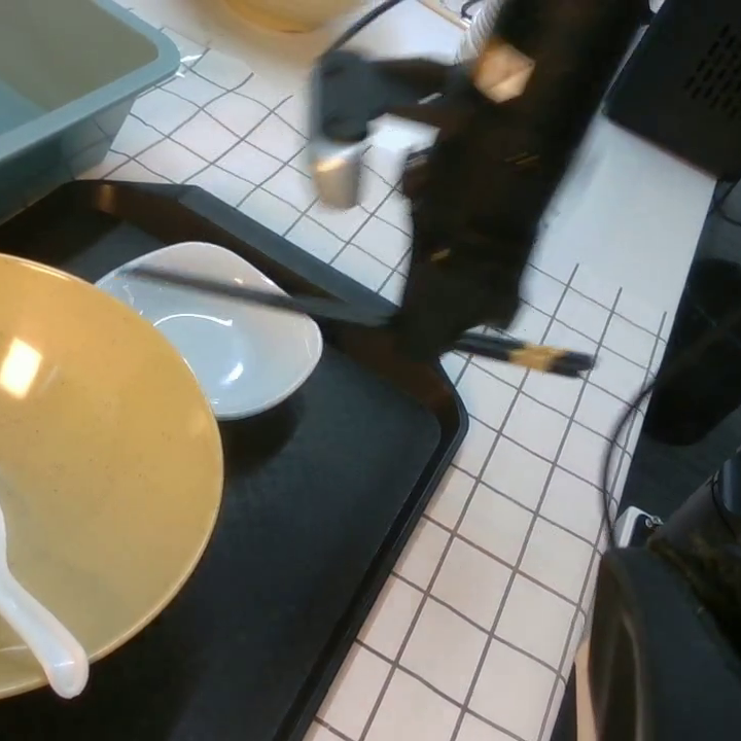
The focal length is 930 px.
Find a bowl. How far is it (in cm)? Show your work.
Location: (248, 346)
Endpoints: (157, 250), (289, 395)
Apparent size = sqrt((289 - 157)^2 + (395 - 250)^2) = 196 px
Physical size: about 12.3 cm
Distance = focal length * physical size / apparent size = 930 * 12.3 / 196 = 58.4 cm
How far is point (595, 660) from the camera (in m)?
0.118
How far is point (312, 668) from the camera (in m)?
0.458
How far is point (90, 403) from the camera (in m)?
0.460
